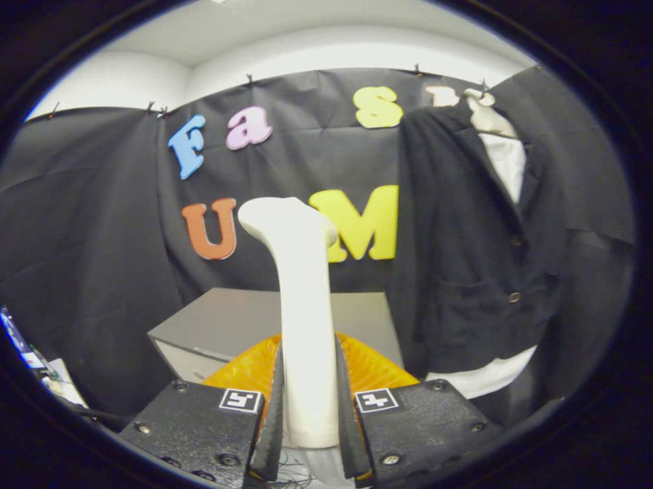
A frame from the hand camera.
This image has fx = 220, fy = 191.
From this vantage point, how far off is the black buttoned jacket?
~30.8 cm

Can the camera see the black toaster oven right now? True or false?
False

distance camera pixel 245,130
~73.5 cm

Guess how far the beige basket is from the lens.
Can't see any beige basket

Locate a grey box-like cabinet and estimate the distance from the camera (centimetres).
226,323, 41.7 cm

